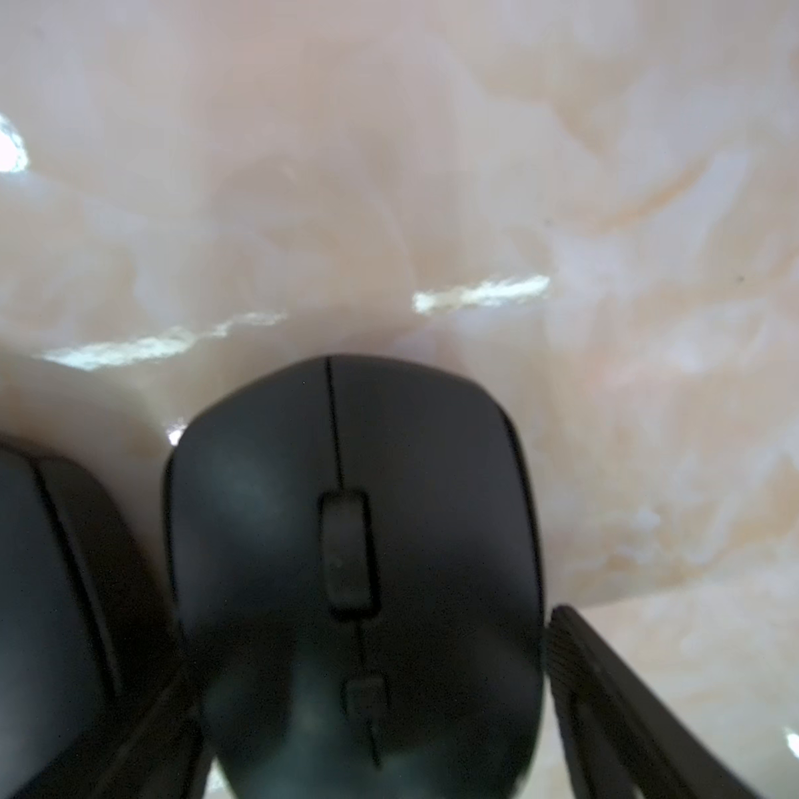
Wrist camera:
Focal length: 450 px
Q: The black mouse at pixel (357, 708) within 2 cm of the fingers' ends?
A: no
